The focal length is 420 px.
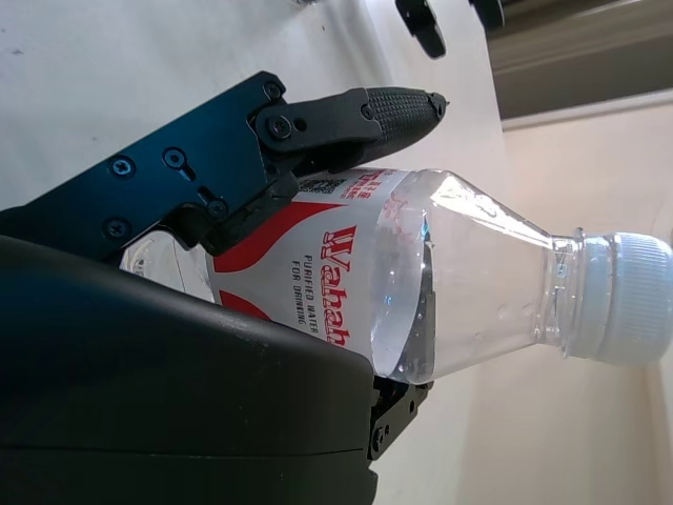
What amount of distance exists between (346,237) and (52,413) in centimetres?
6.4

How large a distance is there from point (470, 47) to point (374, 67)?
31.3 centimetres

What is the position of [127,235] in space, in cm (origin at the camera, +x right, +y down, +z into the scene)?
(-3.7, -0.3, 7.0)

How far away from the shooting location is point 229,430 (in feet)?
0.203

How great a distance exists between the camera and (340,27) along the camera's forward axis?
1.049ft

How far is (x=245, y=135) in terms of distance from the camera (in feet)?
0.270

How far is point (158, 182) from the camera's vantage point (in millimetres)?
73

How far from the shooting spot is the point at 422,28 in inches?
13.42

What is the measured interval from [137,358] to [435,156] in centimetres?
46.8

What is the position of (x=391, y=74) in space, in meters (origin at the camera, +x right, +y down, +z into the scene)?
(0.045, -0.172, 0.395)

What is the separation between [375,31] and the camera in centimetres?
36.7

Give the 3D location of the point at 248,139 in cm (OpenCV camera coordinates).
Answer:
(-1.9, -2.3, 8.2)

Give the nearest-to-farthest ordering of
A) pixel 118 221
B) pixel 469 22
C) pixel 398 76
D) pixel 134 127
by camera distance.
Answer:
1. pixel 118 221
2. pixel 134 127
3. pixel 398 76
4. pixel 469 22

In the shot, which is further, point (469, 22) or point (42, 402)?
point (469, 22)

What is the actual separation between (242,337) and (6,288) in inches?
1.17

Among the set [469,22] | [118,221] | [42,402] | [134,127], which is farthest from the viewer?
[469,22]

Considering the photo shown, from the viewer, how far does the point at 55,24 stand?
6.24 inches

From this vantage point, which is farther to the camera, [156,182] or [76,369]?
[156,182]

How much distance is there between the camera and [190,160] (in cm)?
7.6

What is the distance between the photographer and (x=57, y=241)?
0.065 m

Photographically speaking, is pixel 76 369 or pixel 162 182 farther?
pixel 162 182

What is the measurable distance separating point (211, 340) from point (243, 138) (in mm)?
42

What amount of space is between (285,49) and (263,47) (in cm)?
2.1
